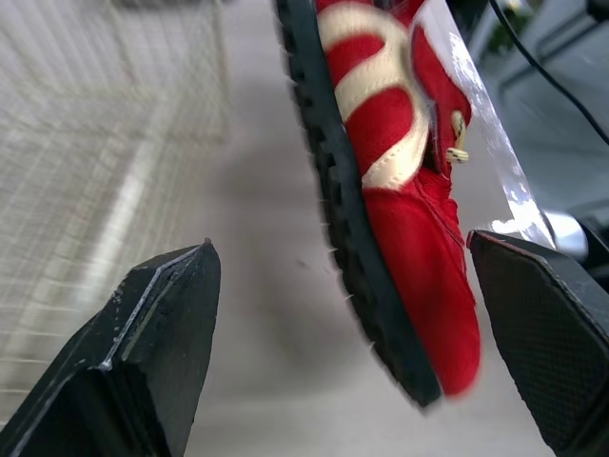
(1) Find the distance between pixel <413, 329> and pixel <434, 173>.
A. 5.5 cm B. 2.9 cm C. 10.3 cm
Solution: A
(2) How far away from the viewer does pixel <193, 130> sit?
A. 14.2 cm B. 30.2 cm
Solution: B
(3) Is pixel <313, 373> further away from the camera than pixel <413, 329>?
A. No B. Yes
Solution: B
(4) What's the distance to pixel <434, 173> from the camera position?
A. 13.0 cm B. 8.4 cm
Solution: A
